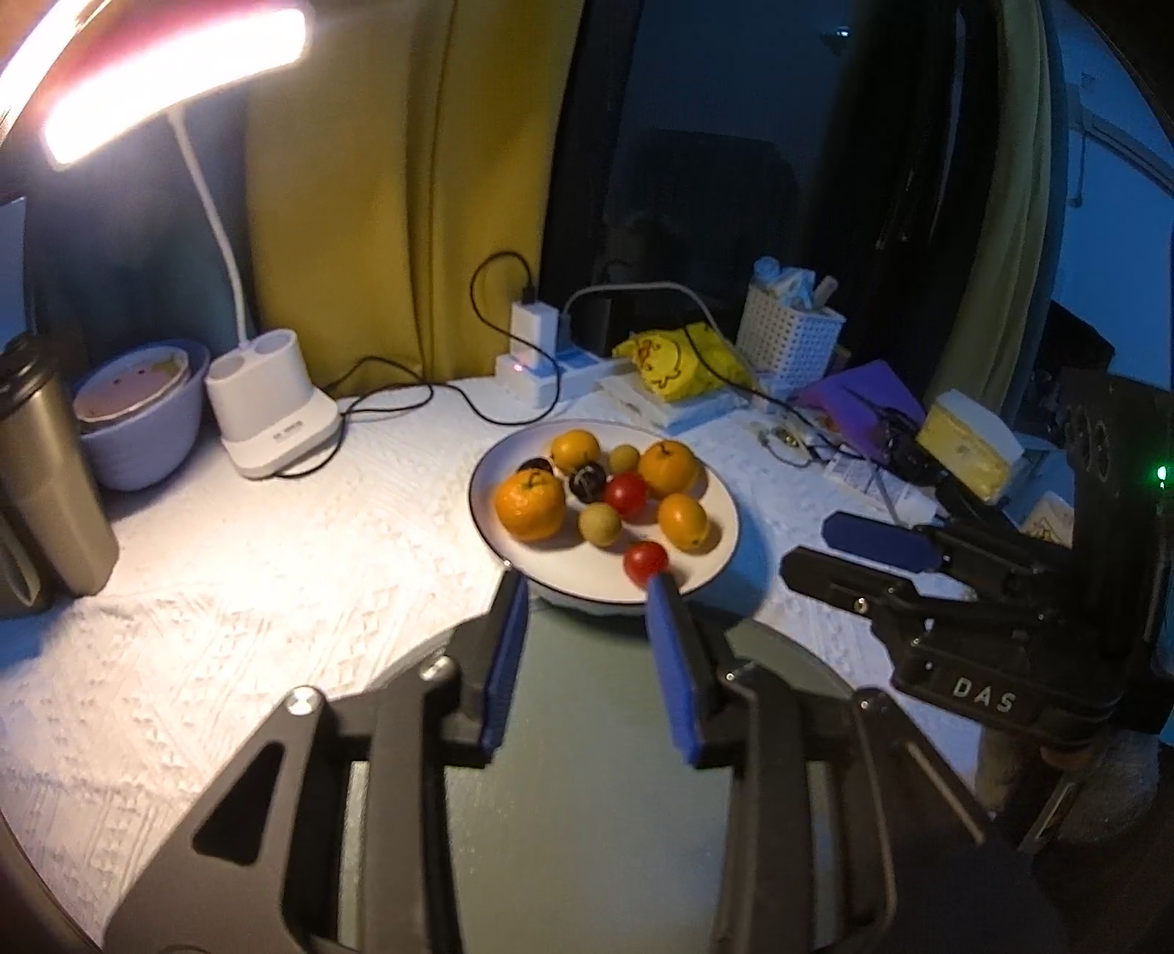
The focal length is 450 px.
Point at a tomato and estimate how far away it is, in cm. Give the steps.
Position in the image: (646, 558)
Edges: (628, 575), (662, 546)
Size in the image = √((662 − 628)² + (575 − 546)²) = 45 px
True size ≈ 2.6 cm
Depth = focal length × true size / size in the image = 450 × 2.6 / 45 = 26.0 cm
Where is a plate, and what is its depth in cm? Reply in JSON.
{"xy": [577, 574], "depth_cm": 26.3}
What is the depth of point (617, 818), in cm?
15.7
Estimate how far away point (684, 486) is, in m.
0.312
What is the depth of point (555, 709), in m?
0.199
